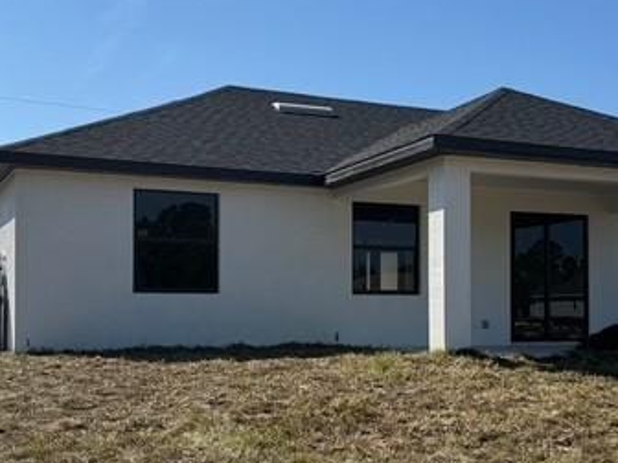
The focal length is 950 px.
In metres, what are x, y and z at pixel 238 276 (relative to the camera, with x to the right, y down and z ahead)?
(-1.00, 0.64, 13.51)

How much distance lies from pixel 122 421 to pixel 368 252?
676 centimetres

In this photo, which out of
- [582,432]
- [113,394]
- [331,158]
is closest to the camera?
[582,432]

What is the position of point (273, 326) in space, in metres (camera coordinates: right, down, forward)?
(-0.51, 1.37, 13.64)

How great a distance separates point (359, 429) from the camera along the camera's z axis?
7455mm

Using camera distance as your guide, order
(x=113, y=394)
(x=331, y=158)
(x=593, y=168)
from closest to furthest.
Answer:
(x=113, y=394), (x=593, y=168), (x=331, y=158)

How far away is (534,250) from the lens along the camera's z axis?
591 inches

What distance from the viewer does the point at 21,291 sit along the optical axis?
12489mm

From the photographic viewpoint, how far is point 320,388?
8.92m

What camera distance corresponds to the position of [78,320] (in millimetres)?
12707

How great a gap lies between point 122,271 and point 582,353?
612 centimetres

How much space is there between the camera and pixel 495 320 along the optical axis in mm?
14635

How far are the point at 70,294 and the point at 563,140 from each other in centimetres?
664

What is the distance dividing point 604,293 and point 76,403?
9.41 metres

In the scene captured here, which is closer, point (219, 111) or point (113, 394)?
point (113, 394)

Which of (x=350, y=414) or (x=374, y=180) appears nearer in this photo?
(x=350, y=414)

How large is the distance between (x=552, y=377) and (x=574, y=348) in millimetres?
2983

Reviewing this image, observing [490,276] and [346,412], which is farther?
[490,276]

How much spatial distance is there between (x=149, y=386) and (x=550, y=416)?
405 centimetres

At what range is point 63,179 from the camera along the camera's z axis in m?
12.7

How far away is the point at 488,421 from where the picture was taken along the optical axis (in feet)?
24.7

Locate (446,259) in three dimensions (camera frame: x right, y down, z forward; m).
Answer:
(1.56, 0.32, 10.70)

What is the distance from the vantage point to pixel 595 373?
9495 millimetres
